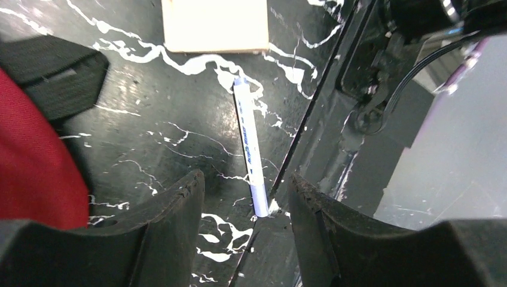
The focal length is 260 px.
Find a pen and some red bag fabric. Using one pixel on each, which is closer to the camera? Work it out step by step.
Pen: pixel (243, 98), depth ≈ 21.7 cm
Red bag fabric: pixel (43, 186), depth ≈ 15.0 cm
Depths: 15.0 < 21.7
Answer: red bag fabric
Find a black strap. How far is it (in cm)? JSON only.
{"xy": [57, 69], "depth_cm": 17.6}
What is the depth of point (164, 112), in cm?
20.6
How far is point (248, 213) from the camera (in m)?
0.24
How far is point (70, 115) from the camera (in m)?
0.19
